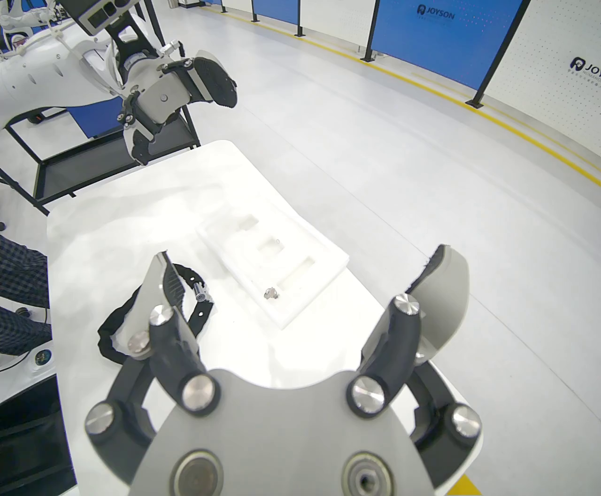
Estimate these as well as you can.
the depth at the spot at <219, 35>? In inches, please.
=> 116.1 inches.
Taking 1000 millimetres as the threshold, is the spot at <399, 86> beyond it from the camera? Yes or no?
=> Yes.
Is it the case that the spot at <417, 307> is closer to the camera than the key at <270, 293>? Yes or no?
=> Yes.
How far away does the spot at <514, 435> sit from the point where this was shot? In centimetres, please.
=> 77.3 centimetres.
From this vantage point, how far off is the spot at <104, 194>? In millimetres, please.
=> 638 millimetres.
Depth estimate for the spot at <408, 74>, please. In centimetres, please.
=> 220.9 centimetres.
